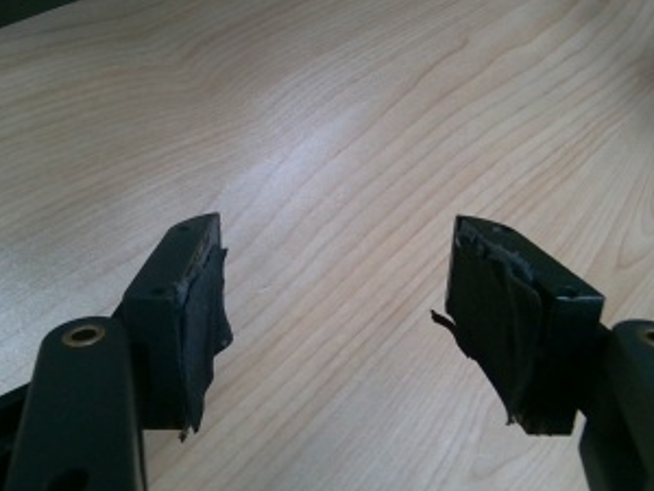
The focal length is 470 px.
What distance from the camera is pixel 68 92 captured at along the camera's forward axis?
0.476ft

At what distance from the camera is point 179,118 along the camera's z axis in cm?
15.9

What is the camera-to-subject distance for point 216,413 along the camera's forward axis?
0.134 m

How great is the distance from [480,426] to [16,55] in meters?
0.199

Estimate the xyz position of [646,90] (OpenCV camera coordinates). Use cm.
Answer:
(18.8, -9.2, 29.3)

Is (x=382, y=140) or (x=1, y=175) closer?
(x=1, y=175)

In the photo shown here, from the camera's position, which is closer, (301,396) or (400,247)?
(301,396)

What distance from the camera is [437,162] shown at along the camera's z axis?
0.203 meters

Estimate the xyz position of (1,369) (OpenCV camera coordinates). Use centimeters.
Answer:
(-8.4, 3.2, 11.5)

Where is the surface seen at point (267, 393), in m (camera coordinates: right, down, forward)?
(-0.018, 0.045, 0.142)

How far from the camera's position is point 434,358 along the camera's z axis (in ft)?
0.563

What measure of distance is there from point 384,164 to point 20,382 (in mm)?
144

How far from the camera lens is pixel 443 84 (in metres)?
0.220

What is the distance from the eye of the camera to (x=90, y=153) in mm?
142

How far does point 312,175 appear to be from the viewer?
17.4 cm

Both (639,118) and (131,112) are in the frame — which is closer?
(131,112)

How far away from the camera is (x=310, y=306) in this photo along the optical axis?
158 mm

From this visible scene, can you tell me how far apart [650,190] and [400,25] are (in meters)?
0.159

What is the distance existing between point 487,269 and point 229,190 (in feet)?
0.316

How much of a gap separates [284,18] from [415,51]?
0.209ft

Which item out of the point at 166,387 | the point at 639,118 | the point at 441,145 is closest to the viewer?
the point at 166,387

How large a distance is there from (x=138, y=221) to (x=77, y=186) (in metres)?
0.021

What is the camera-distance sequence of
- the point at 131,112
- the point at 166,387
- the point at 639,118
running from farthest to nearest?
the point at 639,118
the point at 131,112
the point at 166,387
